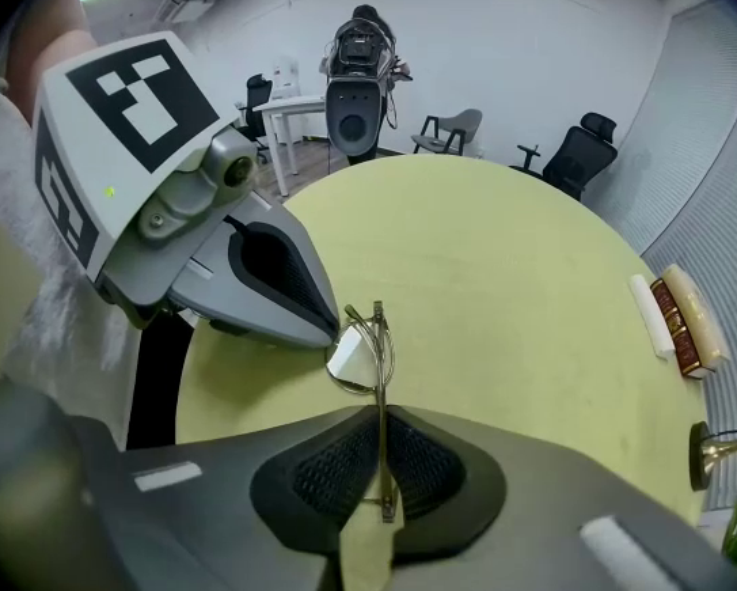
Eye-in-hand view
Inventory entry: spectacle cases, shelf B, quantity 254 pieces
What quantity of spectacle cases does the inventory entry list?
The entry lists 254 pieces.

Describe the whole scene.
A grey gripper holds a pair of thin-framed glasses over a round yellow-green table, while a second gripper with black and white square markers reaches in from the left. Some book-like objects and a brass-coloured item stand near the right edge of the table. Behind it are chairs, a white table and another device in a room with white walls.

Need depth of pixel (402, 156) from the camera.
Around 419 millimeters.

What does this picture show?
It shows two grippers handling a pair of glasses above a round table in an office-like room.

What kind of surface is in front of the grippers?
It is a round, yellow-green tabletop.

